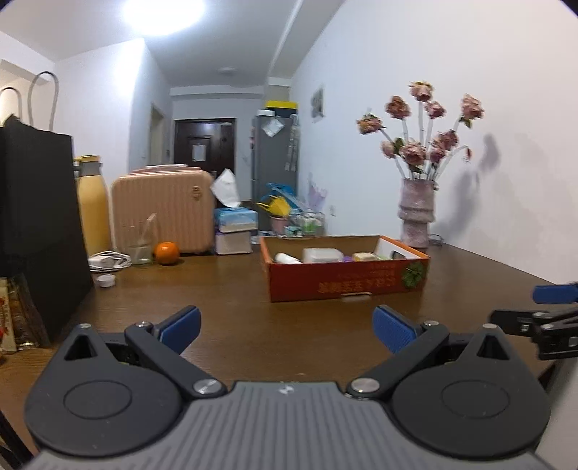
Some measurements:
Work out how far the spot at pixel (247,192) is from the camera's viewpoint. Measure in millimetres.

Roughly 4876 mm from the viewpoint.

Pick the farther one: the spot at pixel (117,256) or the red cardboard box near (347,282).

The spot at pixel (117,256) is the more distant one.

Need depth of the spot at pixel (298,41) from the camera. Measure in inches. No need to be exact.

The spot at pixel (298,41) sits about 94 in away.

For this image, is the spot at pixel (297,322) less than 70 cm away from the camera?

Yes

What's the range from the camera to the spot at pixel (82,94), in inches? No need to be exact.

That's 81 in.

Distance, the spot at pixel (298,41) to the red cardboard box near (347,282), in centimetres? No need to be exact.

roughly 298 cm

